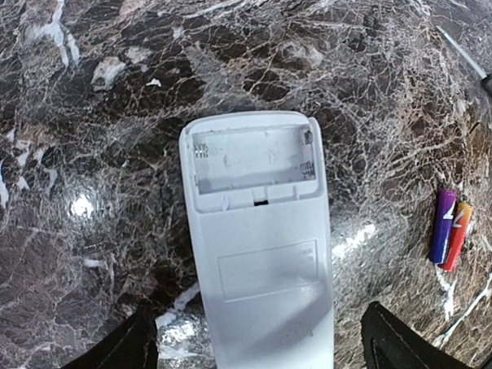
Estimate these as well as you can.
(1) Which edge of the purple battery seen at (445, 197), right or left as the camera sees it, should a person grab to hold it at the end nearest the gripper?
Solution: Left
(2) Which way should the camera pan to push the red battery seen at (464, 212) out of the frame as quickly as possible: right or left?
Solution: Left
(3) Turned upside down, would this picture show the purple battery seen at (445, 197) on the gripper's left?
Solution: Yes
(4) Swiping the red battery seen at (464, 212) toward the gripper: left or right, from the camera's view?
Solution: Left
